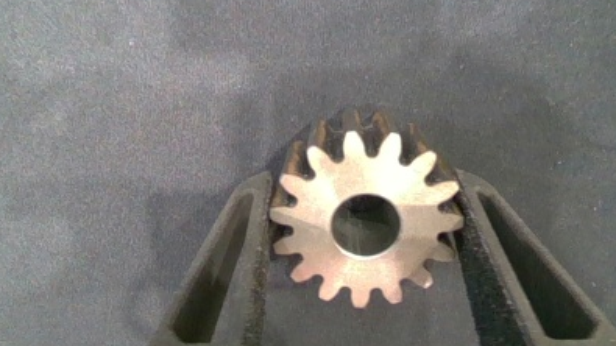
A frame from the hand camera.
Query: Point (587, 340) is it farther from camera than point (46, 178)?
1. No
2. Yes
Result: 1
Query: need distance point (150, 208) to point (198, 331)
1. 31 millimeters
2. 124 millimeters
3. 62 millimeters
Result: 3
Query: Determine whether point (198, 331) or point (353, 67) is closer to the camera.
1. point (198, 331)
2. point (353, 67)
Result: 1
Query: What's the distance to point (424, 50) from the camera position?
1. 261 millimeters
2. 569 millimeters
3. 1240 millimeters
4. 120 millimeters
Result: 4
Query: What distance is point (150, 208) from the camera at?
1. 213 millimeters
2. 137 millimeters
Result: 2
Query: I want to know how far point (587, 340) is from point (375, 218).
1. 105 millimeters
2. 58 millimeters
Result: 2
